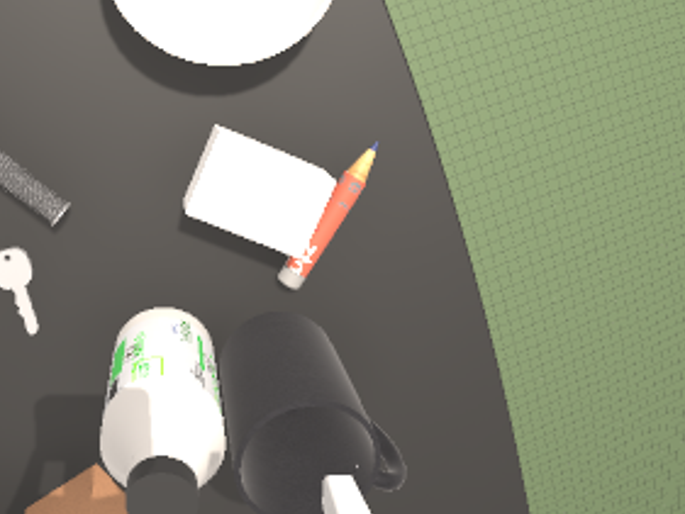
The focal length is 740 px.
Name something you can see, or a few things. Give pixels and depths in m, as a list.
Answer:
- mug [303, 439]: 0.410 m
- key [15, 281]: 0.381 m
- block [257, 191]: 0.364 m
- marker [330, 222]: 0.402 m
- bottle [162, 417]: 0.301 m

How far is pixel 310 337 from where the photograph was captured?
0.396 metres

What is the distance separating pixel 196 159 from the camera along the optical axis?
389 millimetres

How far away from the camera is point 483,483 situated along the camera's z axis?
494 mm

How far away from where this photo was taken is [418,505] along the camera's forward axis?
1.598 ft

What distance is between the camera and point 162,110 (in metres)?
0.378

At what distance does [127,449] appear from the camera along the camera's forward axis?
0.294 metres

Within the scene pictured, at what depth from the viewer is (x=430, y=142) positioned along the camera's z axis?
1.363 ft
